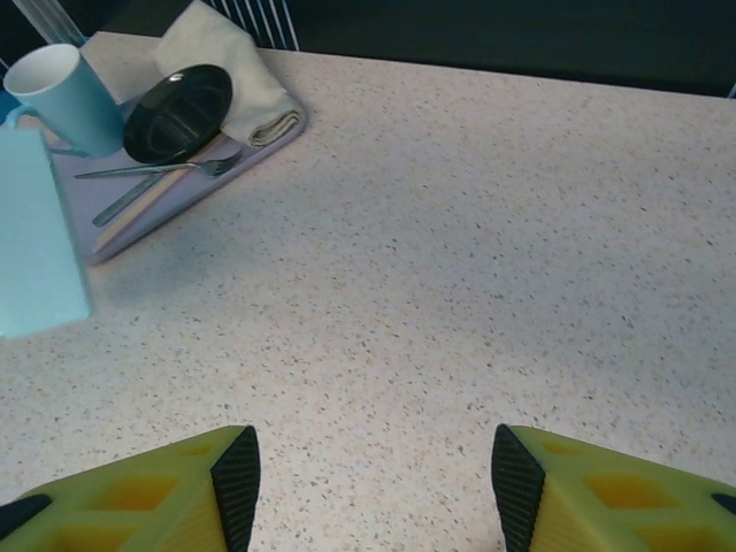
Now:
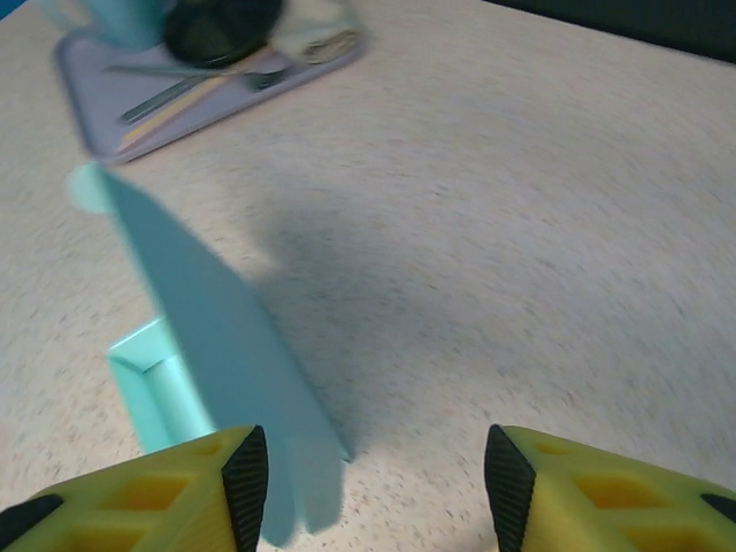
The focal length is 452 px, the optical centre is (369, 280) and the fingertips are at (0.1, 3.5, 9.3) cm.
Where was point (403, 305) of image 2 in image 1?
[369, 356]
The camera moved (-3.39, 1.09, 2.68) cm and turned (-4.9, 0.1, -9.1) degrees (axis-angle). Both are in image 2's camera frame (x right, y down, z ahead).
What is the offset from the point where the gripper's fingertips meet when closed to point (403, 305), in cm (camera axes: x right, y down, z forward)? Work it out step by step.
In image 1: (369, 356)
Lens distortion: small
Without the rotation = (369, 356) rotated by (4.9, -0.1, 9.1) degrees = (359, 316)
Shift in x = 359 - 403 = -44 px
Pixels from centre = 359 - 369 = -10 px
Depth = (focal length · move right - pixels from centre · move ahead) / shift = (452 · (-3.39) - (-10) · 2.68) / (-44) = (-1532.28 - (-26.8)) / (-44) = -1505.48 / (-44) = 34.2 cm
Right of the camera = (x - centre x) · depth / focal length = (403 - 369) · 34.2 / 452 = 2.6 cm
Down from the camera = (y - centre y) · depth / focal length = (305 - 280) · 34.2 / 452 = 1.9 cm
Offset = (right, down, depth) - fingertips = (2.6, 1.9, 34.2) - (0.1, 3.5, 9.3) = (2.5, -1.6, 24.9) cm
Between the fingers? no
